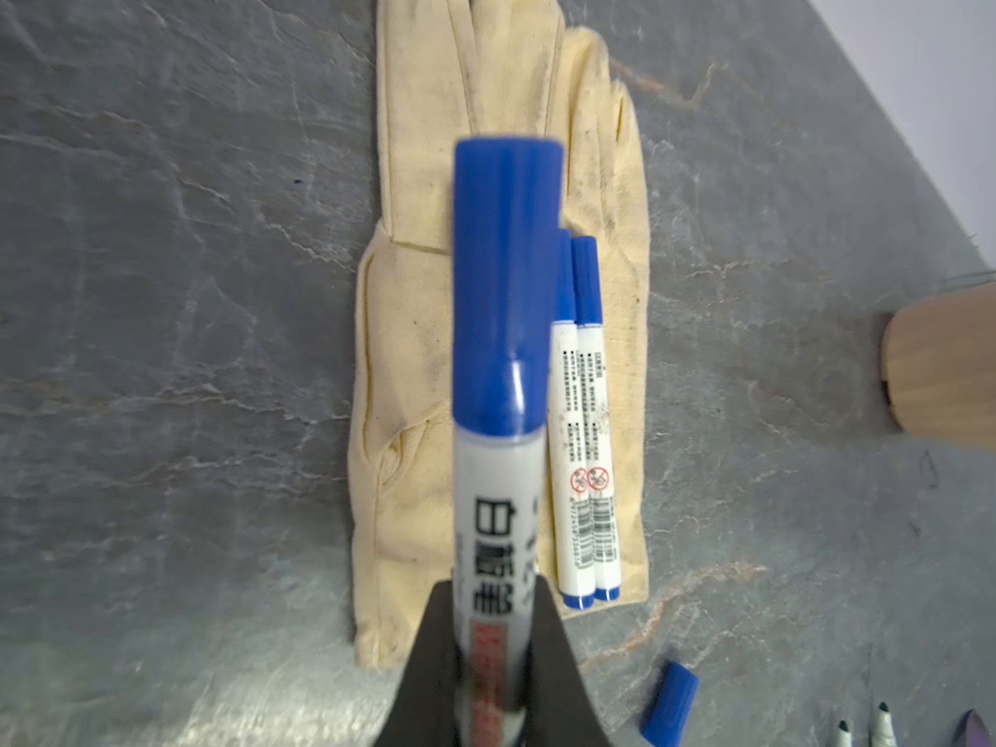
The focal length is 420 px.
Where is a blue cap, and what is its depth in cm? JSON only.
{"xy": [507, 171], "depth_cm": 4.7}
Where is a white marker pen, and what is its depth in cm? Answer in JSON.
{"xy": [591, 341], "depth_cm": 17.0}
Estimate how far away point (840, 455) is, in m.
0.310
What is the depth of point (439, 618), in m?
0.072
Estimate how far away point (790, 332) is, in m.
0.284
